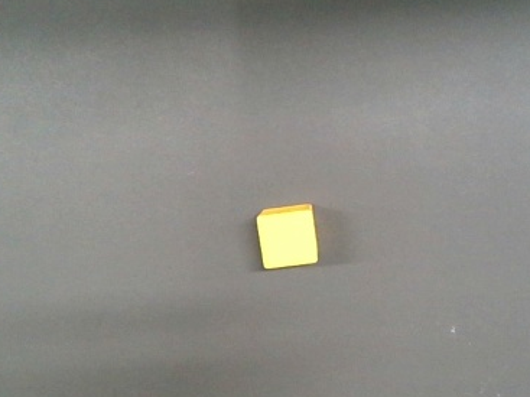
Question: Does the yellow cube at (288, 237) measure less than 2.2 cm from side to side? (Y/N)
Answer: N

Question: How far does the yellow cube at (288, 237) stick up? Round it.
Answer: 5 cm

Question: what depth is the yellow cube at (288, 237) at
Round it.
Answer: 51 cm

